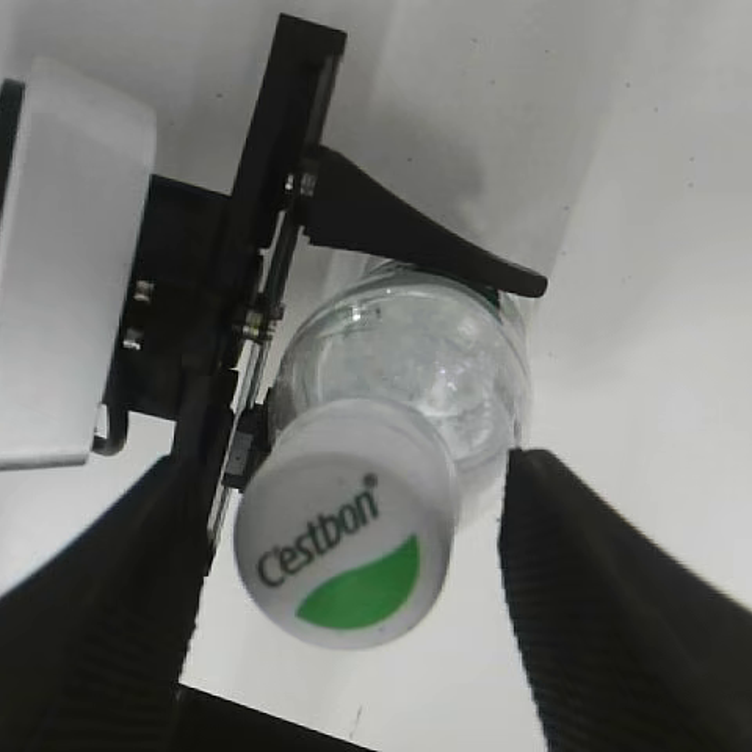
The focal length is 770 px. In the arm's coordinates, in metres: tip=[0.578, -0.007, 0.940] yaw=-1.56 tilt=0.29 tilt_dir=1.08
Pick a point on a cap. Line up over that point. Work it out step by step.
Cap: at (347, 524)
Spot straight below the gripper: (353, 508)
Offset right in the image ≈ 0.002 m
Offset up in the image ≈ 0.005 m (as if seen from straight overhead; perspective puts the point's pixel below the landing spot)
Image right, in the arm's axes = (cos(yaw), sin(yaw)) = (cos(-1.56), sin(-1.56)) = (0.011, -1.000)
Image up, in the arm's axes = (-sin(yaw), cos(yaw)) = (1.000, 0.011)
Move = offset right × image right + offset up × image up = 0.002 × (0.011, -1.000) + 0.005 × (1.000, 0.011) = (0.005, -0.002) m
New position = tip + move = (0.578, -0.007) + (0.005, -0.002) = (0.583, -0.009) m
Distance to move = √(0.005² + (-0.002)²) = 0.005 m
Lined up before moving (within 0.02 m)? 0.005 < 0.02, so yes
